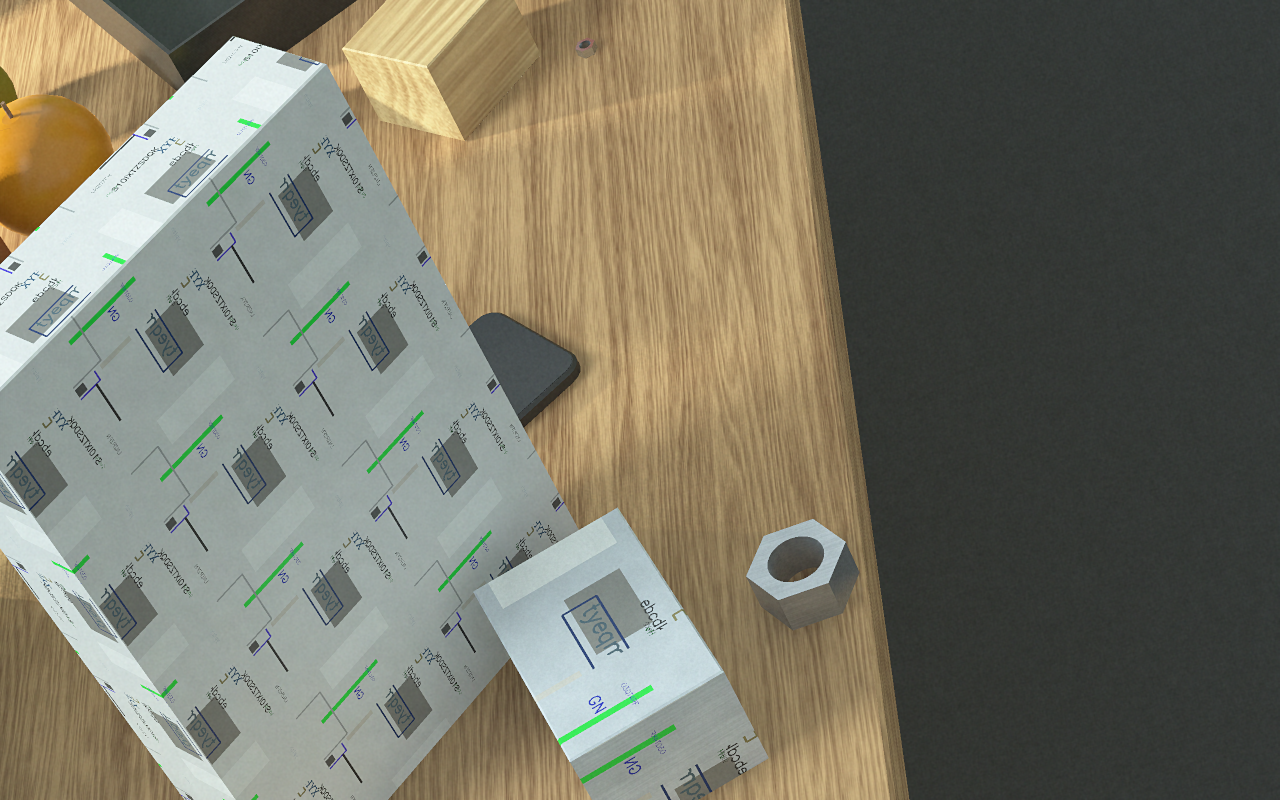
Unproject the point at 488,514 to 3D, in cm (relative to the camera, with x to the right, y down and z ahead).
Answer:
(-6.4, 4.8, 133.4)

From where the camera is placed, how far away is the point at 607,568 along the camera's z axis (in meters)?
1.303

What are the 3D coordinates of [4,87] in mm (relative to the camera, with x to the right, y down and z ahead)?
(-353, -173, 1753)

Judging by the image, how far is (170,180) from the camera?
1.181 meters

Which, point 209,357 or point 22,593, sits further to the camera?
point 22,593

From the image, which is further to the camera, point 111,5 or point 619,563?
point 111,5

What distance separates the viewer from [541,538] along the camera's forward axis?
1.363m

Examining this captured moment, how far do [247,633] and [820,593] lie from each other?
0.782ft

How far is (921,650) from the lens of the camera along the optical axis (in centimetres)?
218.4

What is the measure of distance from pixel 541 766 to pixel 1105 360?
108.1 centimetres

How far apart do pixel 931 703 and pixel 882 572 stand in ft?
0.433

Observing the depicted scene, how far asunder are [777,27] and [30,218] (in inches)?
16.02

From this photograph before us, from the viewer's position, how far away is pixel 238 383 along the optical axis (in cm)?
121.1

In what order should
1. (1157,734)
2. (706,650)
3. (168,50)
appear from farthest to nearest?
(1157,734), (168,50), (706,650)

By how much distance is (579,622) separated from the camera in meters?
1.287

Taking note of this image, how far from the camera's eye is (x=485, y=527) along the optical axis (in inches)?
52.56

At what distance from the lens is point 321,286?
122.8cm
